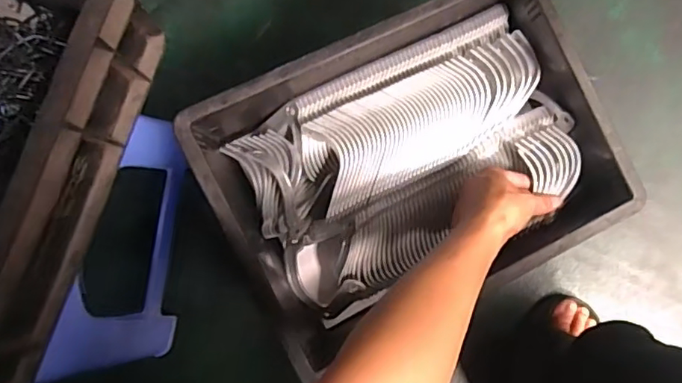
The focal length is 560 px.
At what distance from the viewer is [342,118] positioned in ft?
1.681

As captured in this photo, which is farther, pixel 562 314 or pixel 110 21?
pixel 562 314

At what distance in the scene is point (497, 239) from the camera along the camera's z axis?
0.414 meters

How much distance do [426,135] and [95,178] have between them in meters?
0.269

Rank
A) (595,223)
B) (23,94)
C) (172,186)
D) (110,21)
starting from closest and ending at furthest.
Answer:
(110,21) < (23,94) < (595,223) < (172,186)

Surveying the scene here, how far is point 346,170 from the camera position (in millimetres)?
515

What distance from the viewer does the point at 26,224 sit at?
348 millimetres

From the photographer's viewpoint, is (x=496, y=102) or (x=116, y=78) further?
(x=496, y=102)

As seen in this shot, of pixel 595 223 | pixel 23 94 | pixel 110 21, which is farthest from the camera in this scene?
pixel 595 223

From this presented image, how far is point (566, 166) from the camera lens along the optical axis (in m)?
0.504

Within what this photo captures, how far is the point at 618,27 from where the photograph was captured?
701 mm

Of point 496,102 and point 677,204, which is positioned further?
point 677,204

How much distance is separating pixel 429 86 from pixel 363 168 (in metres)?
0.099

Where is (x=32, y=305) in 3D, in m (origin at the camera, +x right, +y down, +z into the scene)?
(-0.196, 0.074, 0.407)

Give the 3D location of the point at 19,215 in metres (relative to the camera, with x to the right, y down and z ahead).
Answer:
(-0.172, 0.012, 0.340)

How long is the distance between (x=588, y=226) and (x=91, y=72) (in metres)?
0.393

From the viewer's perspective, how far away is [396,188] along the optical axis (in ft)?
1.718

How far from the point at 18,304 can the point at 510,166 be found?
40.0cm

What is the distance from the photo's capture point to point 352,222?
1.723 ft

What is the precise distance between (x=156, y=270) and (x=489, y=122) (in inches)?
15.06

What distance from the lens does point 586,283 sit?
2.278 feet

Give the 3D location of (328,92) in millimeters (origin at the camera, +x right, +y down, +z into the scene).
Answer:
(-9, -94, 535)

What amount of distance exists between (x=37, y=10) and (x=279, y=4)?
1.041 ft
